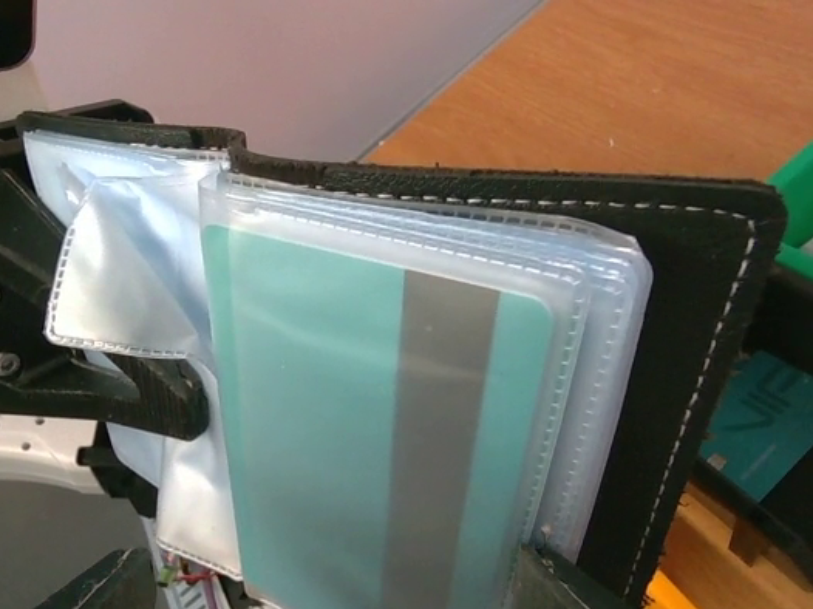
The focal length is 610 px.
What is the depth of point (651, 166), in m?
0.481
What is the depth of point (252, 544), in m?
0.125
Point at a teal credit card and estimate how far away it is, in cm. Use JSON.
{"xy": [387, 408], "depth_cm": 9.2}
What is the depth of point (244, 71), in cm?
61.2
